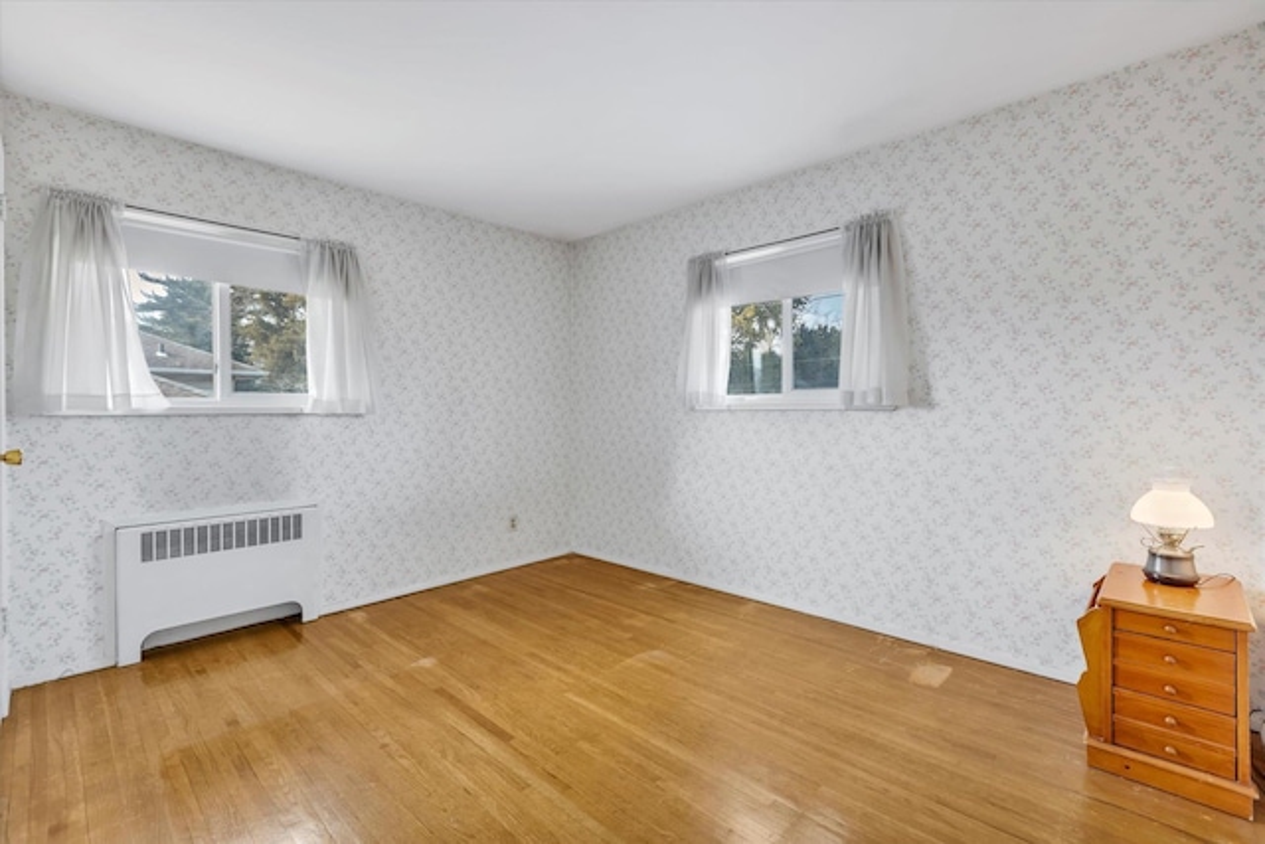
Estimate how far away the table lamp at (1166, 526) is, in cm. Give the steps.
Endpoints: (1172, 479), (1172, 585)
Real size ≈ 38.3 cm
Apparent size = 585 − 479 = 106 px
Focal length ≈ 580 px
Distance from the camera = focal length × real size ÷ apparent size = 580 × 38.3 ÷ 106 = 209.6 cm
